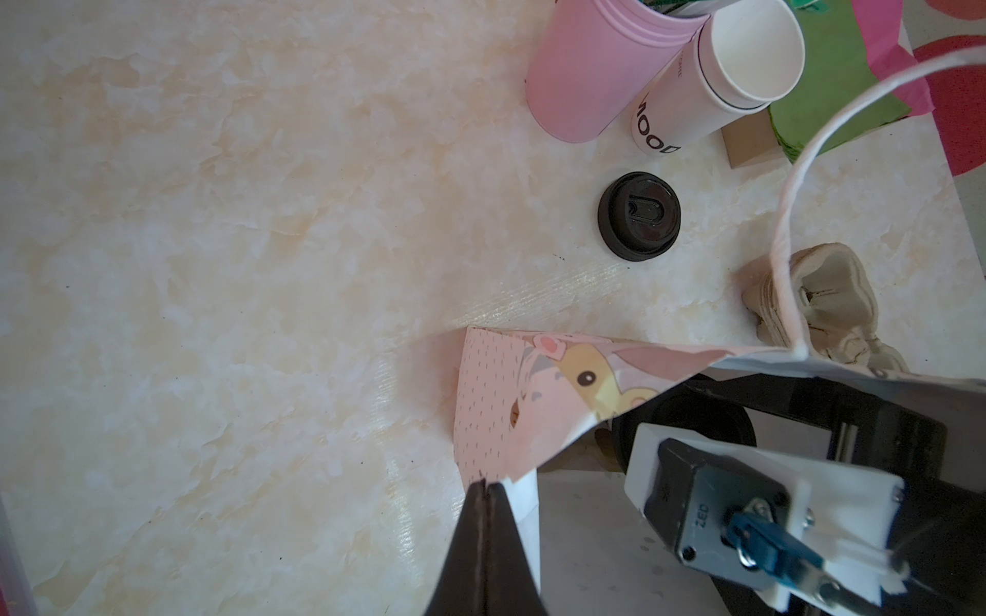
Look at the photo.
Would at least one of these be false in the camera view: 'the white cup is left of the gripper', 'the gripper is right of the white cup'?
yes
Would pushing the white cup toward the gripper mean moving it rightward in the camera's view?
no
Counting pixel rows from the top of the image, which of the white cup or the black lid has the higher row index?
the black lid
